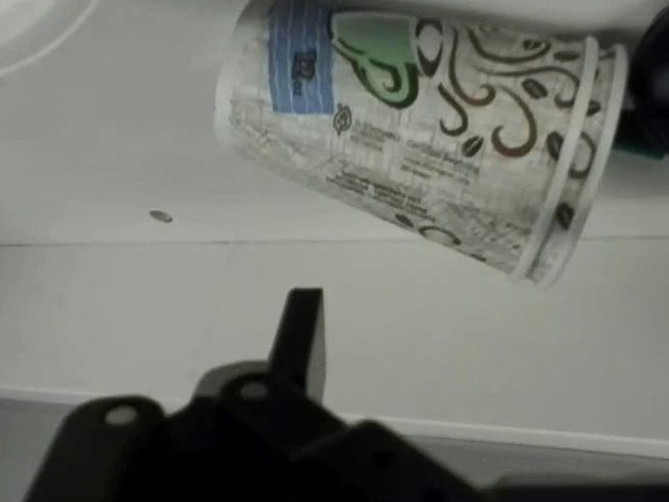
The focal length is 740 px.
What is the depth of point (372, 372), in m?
0.39
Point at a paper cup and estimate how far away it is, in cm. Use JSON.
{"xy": [417, 113], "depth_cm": 23.8}
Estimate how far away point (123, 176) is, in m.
0.42
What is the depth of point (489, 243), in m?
0.24
